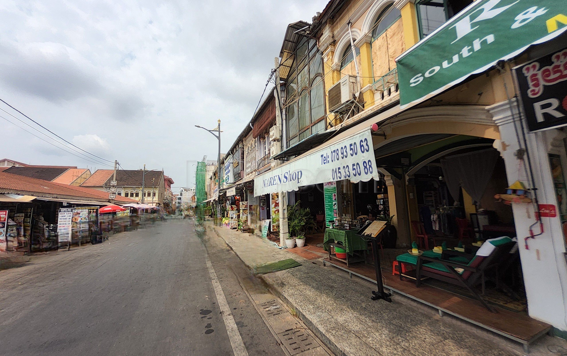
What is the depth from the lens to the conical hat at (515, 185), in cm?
296.1
